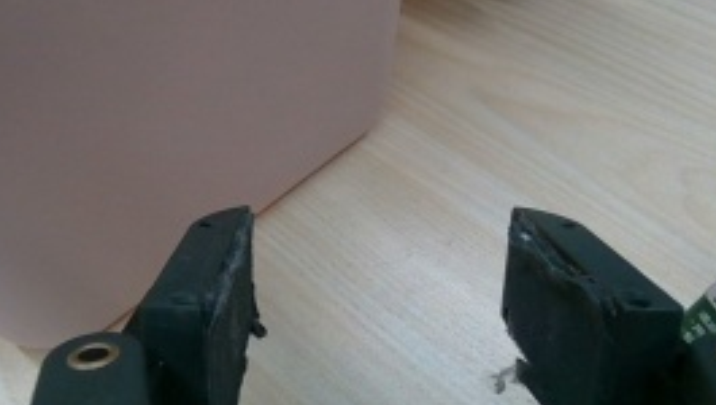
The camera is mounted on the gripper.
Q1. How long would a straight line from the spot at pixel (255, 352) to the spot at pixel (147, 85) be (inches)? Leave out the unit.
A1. 3

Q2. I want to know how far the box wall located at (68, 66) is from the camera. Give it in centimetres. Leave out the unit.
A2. 10

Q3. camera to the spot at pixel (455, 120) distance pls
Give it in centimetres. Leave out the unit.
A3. 22

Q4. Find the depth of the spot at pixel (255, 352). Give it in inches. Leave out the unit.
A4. 6

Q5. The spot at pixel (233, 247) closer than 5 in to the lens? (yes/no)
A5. Yes

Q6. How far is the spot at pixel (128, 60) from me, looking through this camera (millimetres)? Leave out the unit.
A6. 111

